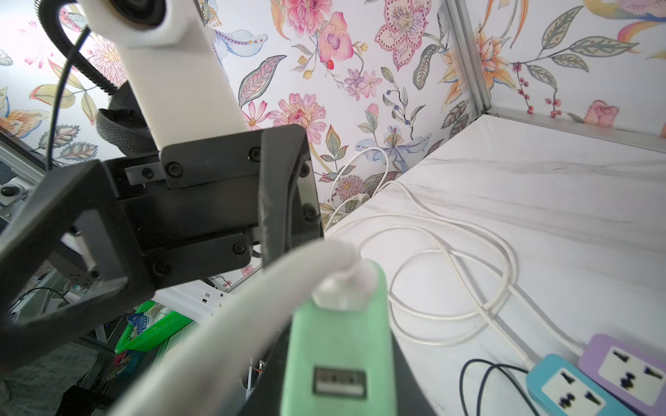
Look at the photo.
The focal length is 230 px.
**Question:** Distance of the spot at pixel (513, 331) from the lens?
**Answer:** around 31.3 cm

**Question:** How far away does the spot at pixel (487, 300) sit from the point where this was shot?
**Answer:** around 35.3 cm

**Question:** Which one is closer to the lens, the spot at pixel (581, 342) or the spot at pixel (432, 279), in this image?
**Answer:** the spot at pixel (581, 342)

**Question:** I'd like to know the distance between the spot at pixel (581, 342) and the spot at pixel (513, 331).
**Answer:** around 6.2 cm

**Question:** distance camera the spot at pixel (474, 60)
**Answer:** around 61.5 cm

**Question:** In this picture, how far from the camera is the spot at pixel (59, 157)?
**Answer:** around 57.3 cm

